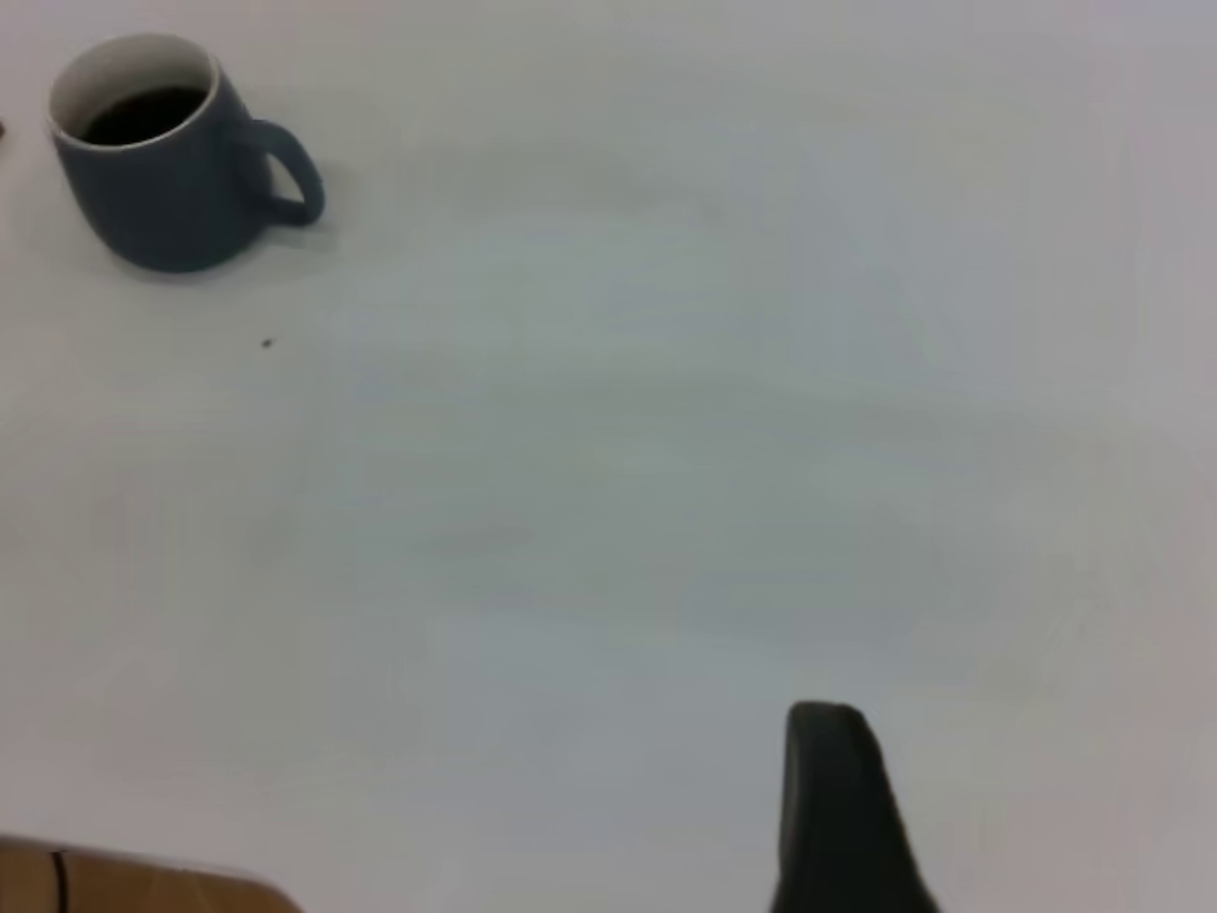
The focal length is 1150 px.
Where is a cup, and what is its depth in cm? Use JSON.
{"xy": [164, 193], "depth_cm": 53.8}
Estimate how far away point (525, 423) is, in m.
0.54
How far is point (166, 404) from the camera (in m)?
0.55
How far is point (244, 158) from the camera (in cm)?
55.9
